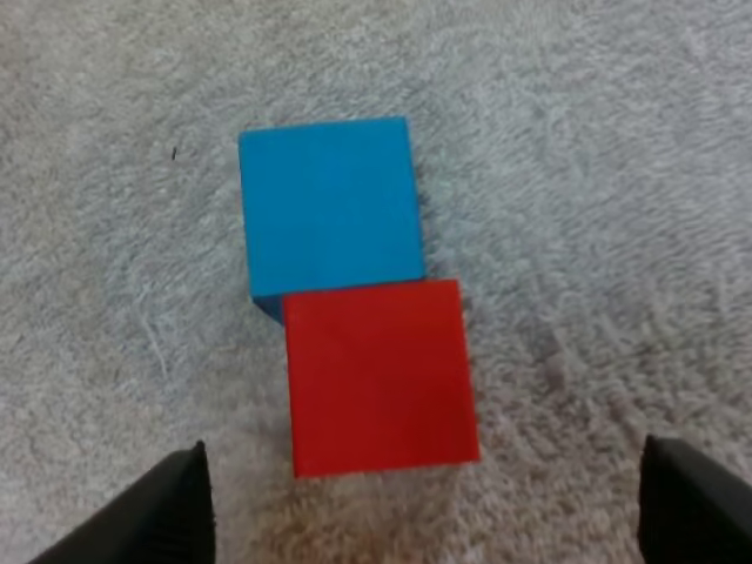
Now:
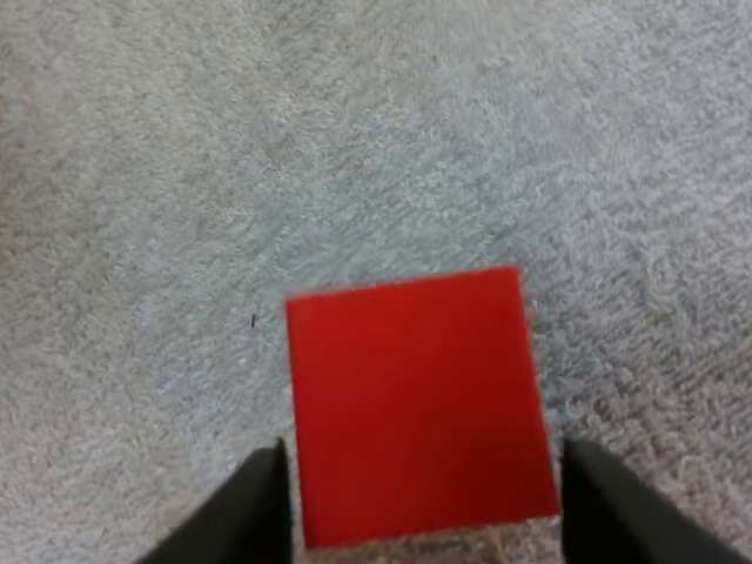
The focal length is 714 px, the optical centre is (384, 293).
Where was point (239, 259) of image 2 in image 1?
[164, 96]
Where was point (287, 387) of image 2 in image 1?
[204, 218]
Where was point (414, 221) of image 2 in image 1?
[336, 71]
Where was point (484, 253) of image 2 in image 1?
[400, 105]
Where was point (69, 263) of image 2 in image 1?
[1, 92]
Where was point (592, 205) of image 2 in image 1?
[504, 67]
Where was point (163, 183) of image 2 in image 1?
[96, 21]
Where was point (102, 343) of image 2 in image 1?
[27, 168]
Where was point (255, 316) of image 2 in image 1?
[176, 150]
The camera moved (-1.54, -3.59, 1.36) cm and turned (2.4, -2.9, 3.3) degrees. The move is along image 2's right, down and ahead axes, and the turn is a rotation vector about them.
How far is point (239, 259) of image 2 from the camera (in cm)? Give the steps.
Same point in image 1: (164, 96)
Lens distortion: small
Without the rotation = (164, 96) rotated by (-2.4, 2.9, -3.3) degrees = (195, 142)
Parallax in y = 142 - 259 = -117 px
Pixels from centre = 142 - 293 = -151 px
Depth = (focal length * move down - pixels from centre * move ahead) / parallax = (714 * (-3.59) - (-151) * 1.36) / (-117) = (-2563.26 - (-205.36)) / (-117) = -2357.9 / (-117) = 20.2 cm
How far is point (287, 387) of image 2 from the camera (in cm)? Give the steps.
Same point in image 1: (204, 218)
Lens distortion: small
Without the rotation = (204, 218) rotated by (-2.4, 2.9, -3.3) degrees = (239, 258)
Parallax in y = 258 - 387 = -129 px
Pixels from centre = 258 - 293 = -35 px
Depth = (focal length * move down - pixels from centre * move ahead) / parallax = (714 * (-3.59) - (-35) * 1.36) / (-129) = (-2563.26 - (-47.6)) / (-129) = -2515.66 / (-129) = 19.5 cm
